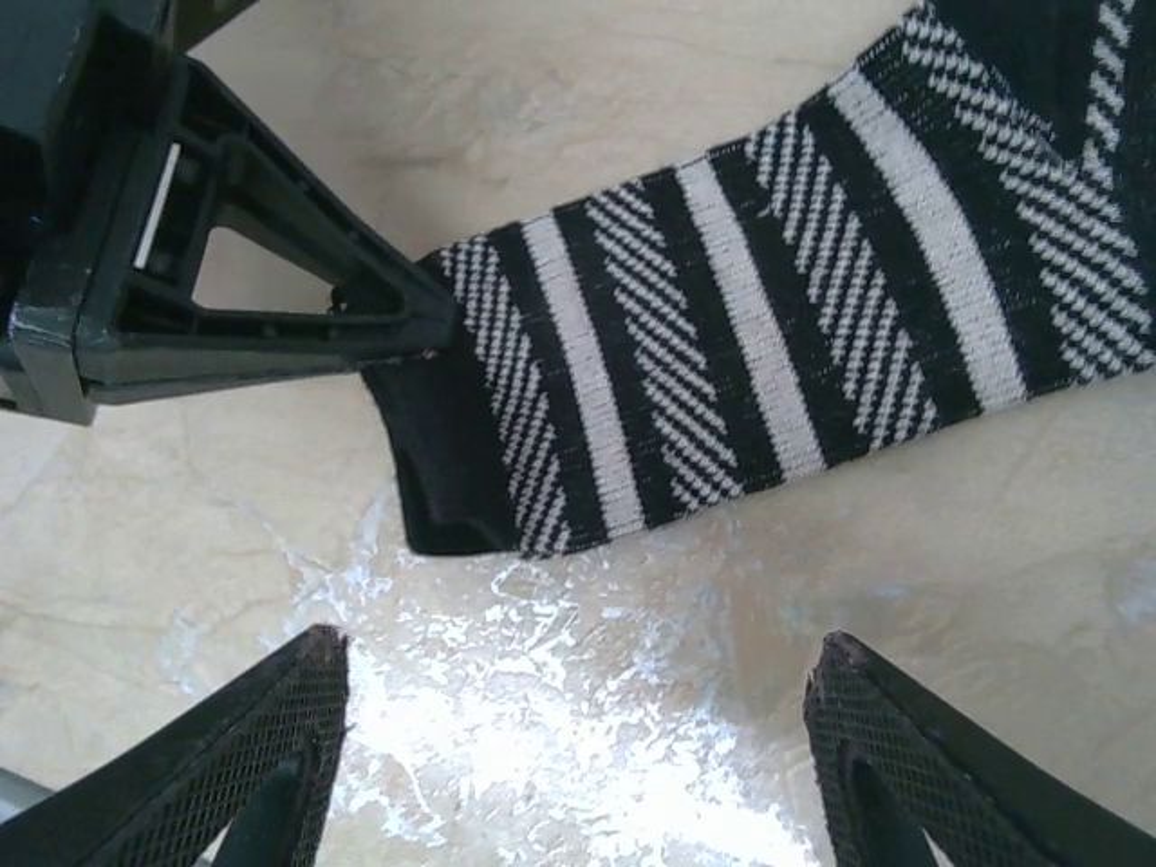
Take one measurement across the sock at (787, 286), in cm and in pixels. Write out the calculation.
Actual span ≈ 8.1 cm
Endpoints: (740, 139), (844, 461)
Span in the image = sqrt((844 - 740)^2 + (461 - 139)^2) = 338 px
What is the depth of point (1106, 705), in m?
0.14
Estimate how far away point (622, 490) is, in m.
0.17
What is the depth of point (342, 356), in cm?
16.1
